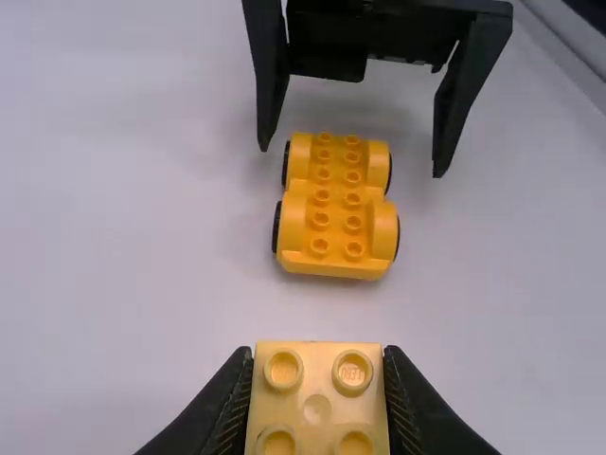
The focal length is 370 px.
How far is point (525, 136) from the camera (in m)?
0.282
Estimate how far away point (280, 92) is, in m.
0.212
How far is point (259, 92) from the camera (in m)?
0.192
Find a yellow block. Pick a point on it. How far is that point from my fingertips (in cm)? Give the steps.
Where the fingertips would meet: at (313, 365), depth ≈ 9.5 cm
Yellow block: at (337, 227), depth ≈ 18.3 cm
Forward = object depth - fingertip depth = 18.3 - 9.5 = 8.8 cm
Right of the fingertips ≈ 1.2 cm
Down from the fingertips ≈ -3.6 cm
Distance = √(forward² + right² + down²) = √(8.8² + 1.2² + (-3.6)²) = 9.6 cm
